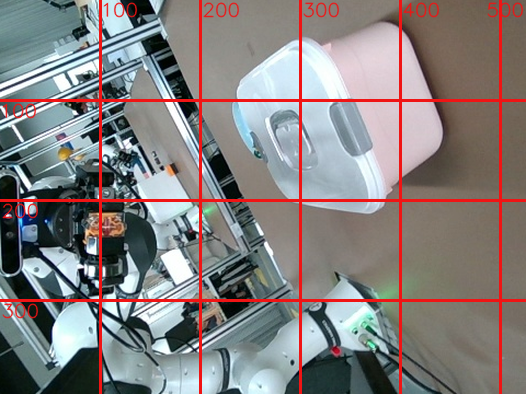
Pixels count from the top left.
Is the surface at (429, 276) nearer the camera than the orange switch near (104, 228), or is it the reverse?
orange switch near (104, 228)
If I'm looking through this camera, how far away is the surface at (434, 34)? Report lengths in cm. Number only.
51.5
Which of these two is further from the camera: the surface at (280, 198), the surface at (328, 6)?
surface at (280, 198)
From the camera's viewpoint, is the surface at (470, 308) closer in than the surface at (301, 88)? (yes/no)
No
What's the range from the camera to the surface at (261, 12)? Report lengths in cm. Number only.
86.2
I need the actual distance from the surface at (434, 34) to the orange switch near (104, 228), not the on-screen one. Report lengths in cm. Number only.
45.2
